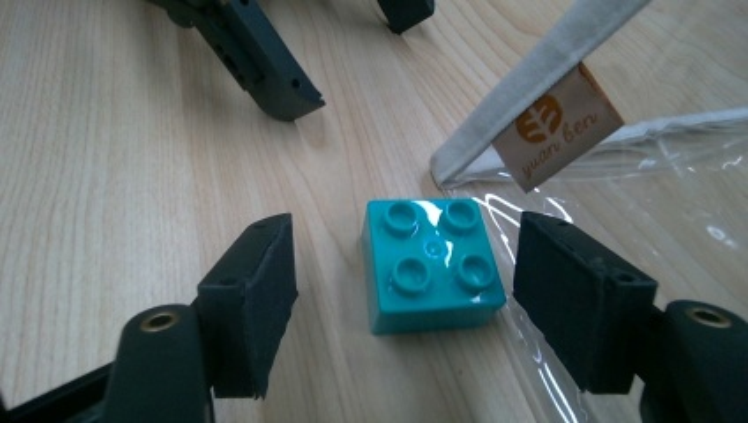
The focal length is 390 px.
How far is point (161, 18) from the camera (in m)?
0.164
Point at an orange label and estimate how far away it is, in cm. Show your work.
Pixel: (554, 124)
Edge pixels: (505, 164), (602, 93)
Size in the image = sqrt((602 - 505)^2 + (164 - 93)^2) = 120 px
Physical size: about 3.0 cm
Distance = focal length * physical size / size in the image = 390 * 3.0 / 120 = 9.8 cm
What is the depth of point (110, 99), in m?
0.137
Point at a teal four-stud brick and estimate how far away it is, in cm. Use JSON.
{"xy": [431, 263], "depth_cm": 9.6}
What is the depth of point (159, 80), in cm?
14.5
